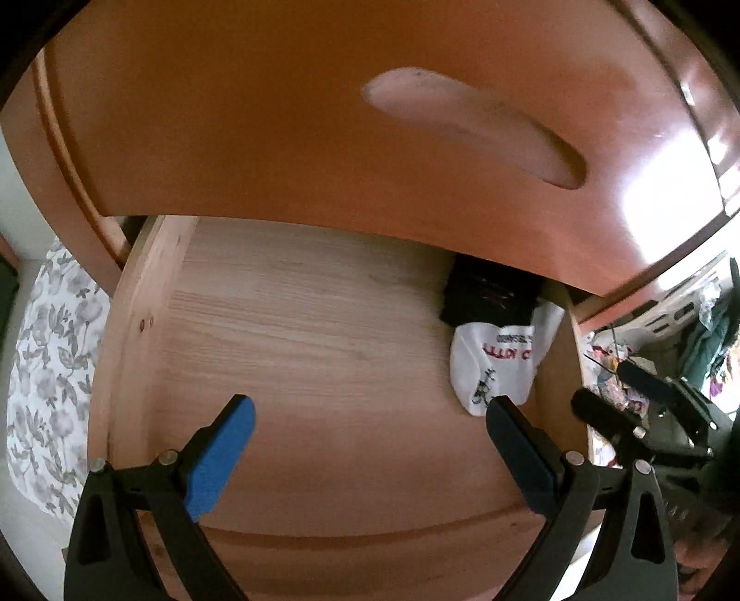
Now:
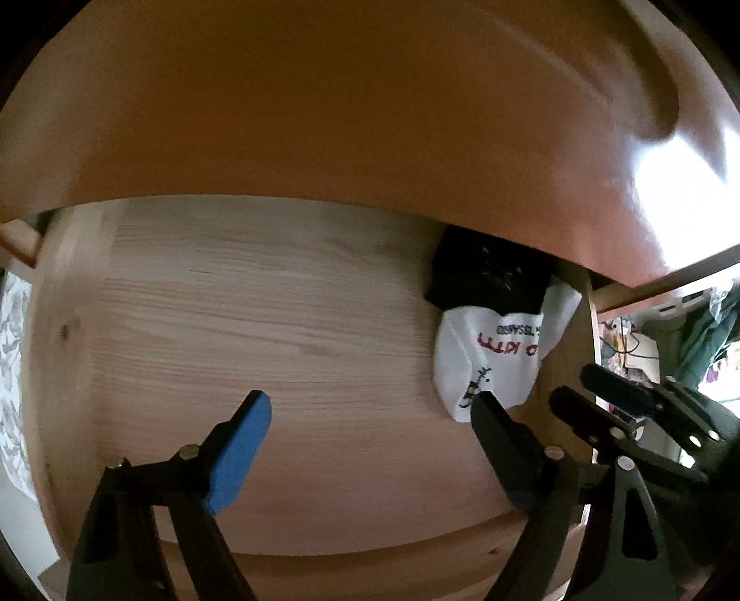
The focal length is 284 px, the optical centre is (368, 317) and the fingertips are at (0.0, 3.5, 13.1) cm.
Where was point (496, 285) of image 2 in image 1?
[495, 305]
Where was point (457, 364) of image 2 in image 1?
[468, 367]
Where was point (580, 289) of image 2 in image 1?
[562, 305]
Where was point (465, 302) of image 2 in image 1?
[471, 319]
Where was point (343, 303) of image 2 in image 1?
[376, 320]
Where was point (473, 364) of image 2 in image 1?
[481, 367]
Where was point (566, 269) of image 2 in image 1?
[550, 291]
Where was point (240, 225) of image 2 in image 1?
[292, 258]
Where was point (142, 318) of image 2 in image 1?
[204, 323]
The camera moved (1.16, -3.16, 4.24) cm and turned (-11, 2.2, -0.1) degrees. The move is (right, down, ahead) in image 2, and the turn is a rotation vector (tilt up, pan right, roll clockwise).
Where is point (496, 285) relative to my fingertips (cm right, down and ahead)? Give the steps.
Same point in image 1: (495, 305)
Lens distortion: small
Corrected for the turn = (495, 305) rotated by (11, -2.2, 0.1) degrees = (485, 250)
Disparity in y = 250 − 285 = -35 px
Pixels from centre = 250 − 317 = -67 px
Depth = (focal length × move down − pixels from centre × move ahead) / disparity = (284 × (-3.16) − (-67) × 4.24) / (-35) = (-897.44 − (-284.08)) / (-35) = -613.36 / (-35) = 17.5 cm
Right of the camera ≈ 8.6 cm
Down from the camera ≈ -2.2 cm
From the fingertips = (right, down, depth) − fingertips = (8.6, -2.2, 17.5) − (0.0, 3.5, 13.1) = (8.6, -5.7, 4.4) cm
Is that point where the fingertips would close? no
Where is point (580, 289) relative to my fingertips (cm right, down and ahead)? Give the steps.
Same point in image 1: (562, 305)
Lens distortion: too large to triangulate
Estimated depth ≈ 18.1 cm
Right of the camera ≈ 17.0 cm
Down from the camera ≈ -2.3 cm
From the fingertips = (right, down, depth) − fingertips = (17.0, -2.3, 18.1) − (0.0, 3.5, 13.1) = (17.0, -5.8, 5.0) cm
Is that point where the fingertips would close? no
